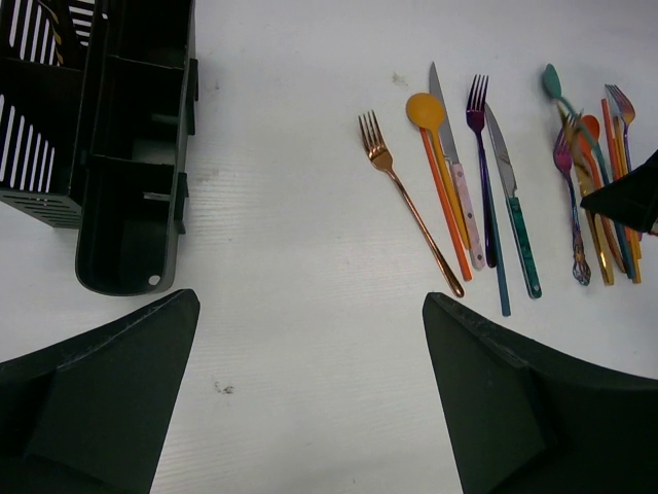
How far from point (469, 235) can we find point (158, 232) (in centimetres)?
30.7

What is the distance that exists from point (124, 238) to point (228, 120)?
14.1 cm

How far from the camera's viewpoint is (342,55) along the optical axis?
41.6cm

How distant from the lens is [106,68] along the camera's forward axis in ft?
0.83

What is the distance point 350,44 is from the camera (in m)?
0.42

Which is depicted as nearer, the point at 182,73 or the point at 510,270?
the point at 182,73

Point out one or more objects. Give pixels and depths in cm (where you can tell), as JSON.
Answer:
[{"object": "copper fork", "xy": [412, 209], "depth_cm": 41.2}, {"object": "black caddy", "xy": [134, 154]}]

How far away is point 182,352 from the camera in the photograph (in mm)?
136

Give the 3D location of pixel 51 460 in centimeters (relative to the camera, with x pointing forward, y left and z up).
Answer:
(7.2, 5.0, -3.8)

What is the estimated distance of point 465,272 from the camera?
41.9 centimetres

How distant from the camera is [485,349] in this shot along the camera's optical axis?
0.09 m

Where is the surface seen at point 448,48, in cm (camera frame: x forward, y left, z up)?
(45.5, -14.2, 23.3)

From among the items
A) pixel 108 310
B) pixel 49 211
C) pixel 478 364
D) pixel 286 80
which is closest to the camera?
pixel 478 364

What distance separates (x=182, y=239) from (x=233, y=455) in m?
0.19

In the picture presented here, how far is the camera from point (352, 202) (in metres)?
0.40

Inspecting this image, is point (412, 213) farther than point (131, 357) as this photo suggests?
Yes

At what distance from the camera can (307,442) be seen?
355 mm

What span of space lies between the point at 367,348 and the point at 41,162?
0.30 meters
